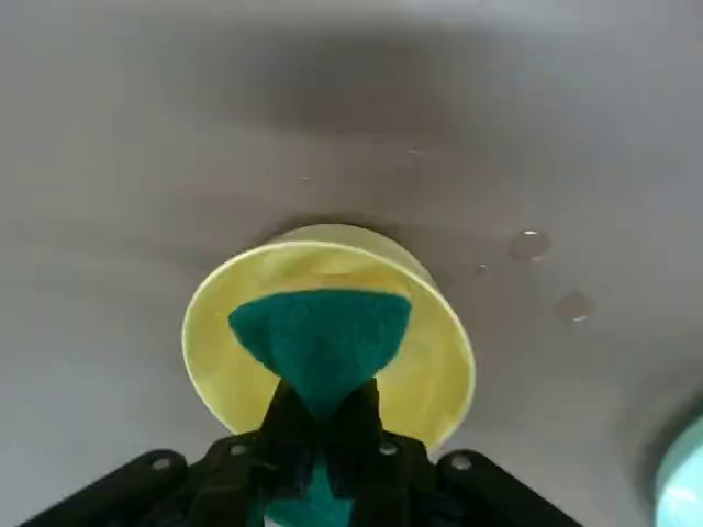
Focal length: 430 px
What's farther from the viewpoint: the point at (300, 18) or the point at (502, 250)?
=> point at (502, 250)
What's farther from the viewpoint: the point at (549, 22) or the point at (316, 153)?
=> point at (316, 153)
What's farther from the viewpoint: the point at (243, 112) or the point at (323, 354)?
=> point at (243, 112)
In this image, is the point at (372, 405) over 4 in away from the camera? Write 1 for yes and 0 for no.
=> 1
